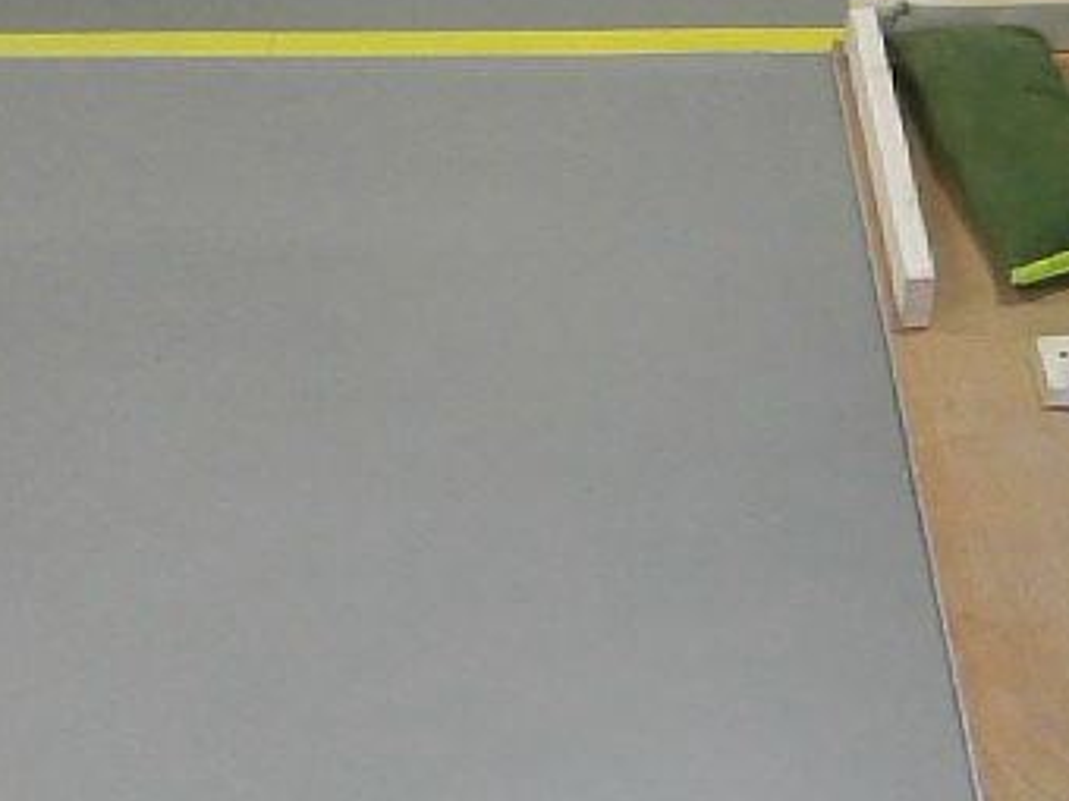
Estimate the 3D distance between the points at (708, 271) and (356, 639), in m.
0.63
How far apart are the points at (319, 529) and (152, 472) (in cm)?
21.4
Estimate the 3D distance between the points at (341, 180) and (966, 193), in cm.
77.8
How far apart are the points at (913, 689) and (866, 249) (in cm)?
60.1
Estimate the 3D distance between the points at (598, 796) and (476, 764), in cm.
11.9
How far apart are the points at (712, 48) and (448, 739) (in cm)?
112.2
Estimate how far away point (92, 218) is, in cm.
198.0
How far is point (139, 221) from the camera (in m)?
1.94
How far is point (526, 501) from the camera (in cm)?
163.1
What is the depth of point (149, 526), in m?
1.61
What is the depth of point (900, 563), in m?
1.56
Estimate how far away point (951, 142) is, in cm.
187.7
